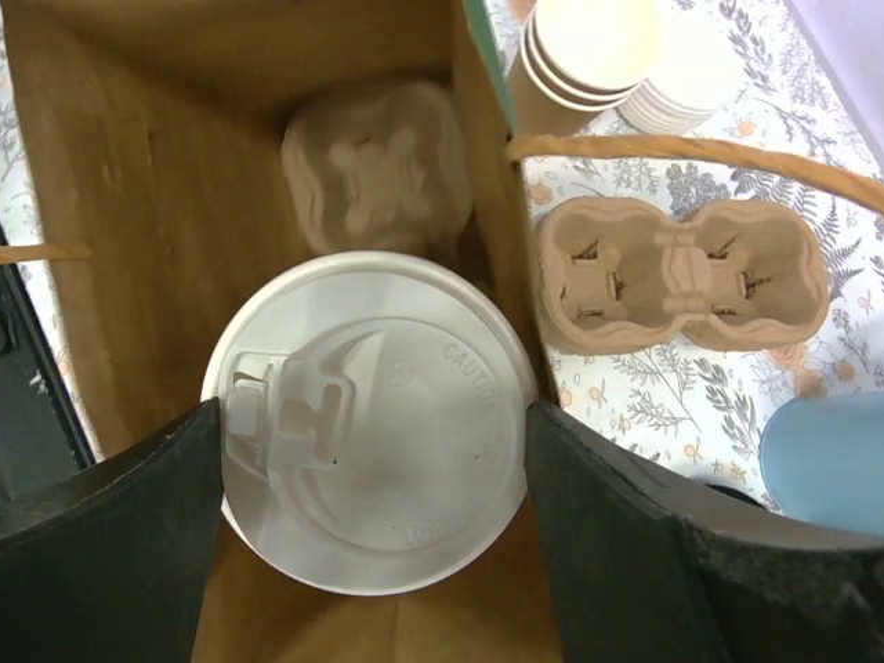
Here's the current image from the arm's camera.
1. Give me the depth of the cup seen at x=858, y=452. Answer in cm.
39.6
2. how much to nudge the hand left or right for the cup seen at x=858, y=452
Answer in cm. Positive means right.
+32.2
